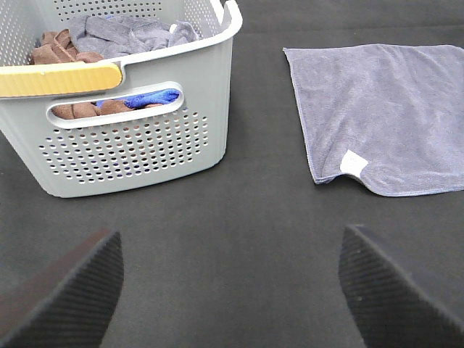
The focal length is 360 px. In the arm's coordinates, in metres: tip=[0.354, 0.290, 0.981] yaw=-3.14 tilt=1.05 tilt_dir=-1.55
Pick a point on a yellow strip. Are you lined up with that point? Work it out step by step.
Yellow strip: pixel (59, 79)
Spot straight below the gripper: below the image
Error right in the image ~ -0.136 m
Error up in the image ~ 0.176 m
Image right, in the arm's axes = (cos(yaw), sin(yaw)) = (cos(-3.14), sin(-3.14)) = (-1.000, -0.002)
Image up, in the arm's axes = (-sin(yaw), cos(yaw)) = (0.002, -1.000)
Move = error right * image right + error up * image up = -0.136 * (-1.000, -0.002) + 0.176 * (0.002, -1.000) = (0.136, -0.176) m
Goal = tip + move = (0.354, 0.290) + (0.136, -0.176) = (0.490, 0.114) m
Length of the move = sqrt(0.136**2 + (-0.176)**2) = 0.222 m
Lined up (within 0.02 m)? 0.222 >= 0.02, so no
